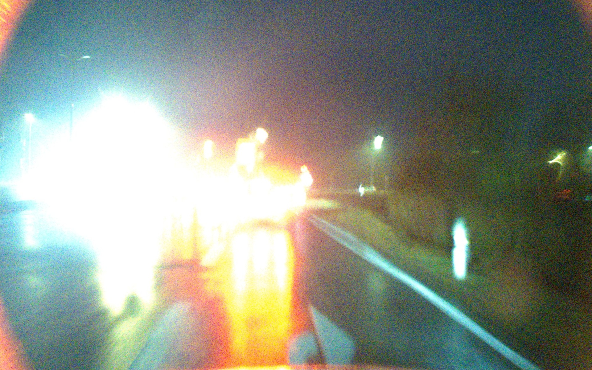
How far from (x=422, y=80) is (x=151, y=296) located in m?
17.4

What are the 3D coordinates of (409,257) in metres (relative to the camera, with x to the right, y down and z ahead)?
(2.23, 1.47, 10.23)

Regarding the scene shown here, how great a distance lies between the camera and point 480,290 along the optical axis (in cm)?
719

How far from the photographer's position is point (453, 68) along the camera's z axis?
18205mm

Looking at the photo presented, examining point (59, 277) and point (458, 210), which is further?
point (458, 210)

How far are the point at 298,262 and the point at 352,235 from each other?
17.5ft

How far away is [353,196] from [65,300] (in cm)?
6715

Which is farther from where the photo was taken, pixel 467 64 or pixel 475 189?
pixel 467 64

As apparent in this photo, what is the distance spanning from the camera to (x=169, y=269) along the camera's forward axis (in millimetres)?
8578

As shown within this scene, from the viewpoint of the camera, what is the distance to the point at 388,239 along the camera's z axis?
13.6m

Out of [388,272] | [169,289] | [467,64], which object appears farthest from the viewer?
[467,64]

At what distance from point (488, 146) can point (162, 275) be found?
11.1 m

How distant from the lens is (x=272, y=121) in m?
67.6

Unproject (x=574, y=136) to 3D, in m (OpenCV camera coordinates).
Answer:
(5.41, -0.86, 9.83)

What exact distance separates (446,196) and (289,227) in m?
5.08

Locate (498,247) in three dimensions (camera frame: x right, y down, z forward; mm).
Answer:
(4679, 1483, 11811)

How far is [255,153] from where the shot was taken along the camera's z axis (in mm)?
67831

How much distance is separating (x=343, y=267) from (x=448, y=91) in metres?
13.2

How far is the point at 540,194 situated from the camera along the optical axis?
36.1 ft

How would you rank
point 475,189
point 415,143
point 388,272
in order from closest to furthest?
point 388,272 < point 475,189 < point 415,143

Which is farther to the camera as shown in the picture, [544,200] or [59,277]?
[544,200]

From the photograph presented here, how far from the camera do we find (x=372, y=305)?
622 centimetres

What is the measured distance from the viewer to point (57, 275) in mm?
7869
